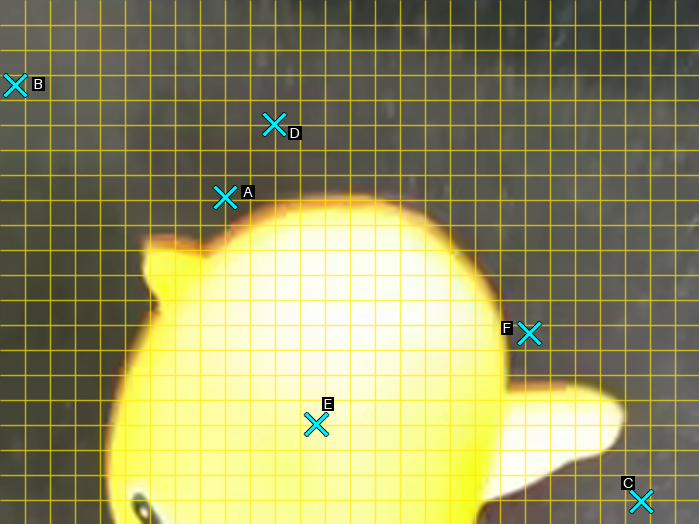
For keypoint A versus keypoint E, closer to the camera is keypoint E.
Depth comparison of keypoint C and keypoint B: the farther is keypoint B.
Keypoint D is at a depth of 324 mm.
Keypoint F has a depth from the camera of 302 mm.
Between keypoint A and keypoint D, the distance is 26 mm.
